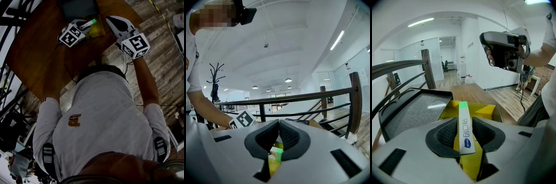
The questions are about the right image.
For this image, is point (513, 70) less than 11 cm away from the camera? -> Nope
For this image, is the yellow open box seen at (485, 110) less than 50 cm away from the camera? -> Yep
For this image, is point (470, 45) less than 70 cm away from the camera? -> Nope
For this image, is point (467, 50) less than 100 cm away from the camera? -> Nope
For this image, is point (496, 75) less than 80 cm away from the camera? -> Nope
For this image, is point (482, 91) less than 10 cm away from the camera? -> Nope
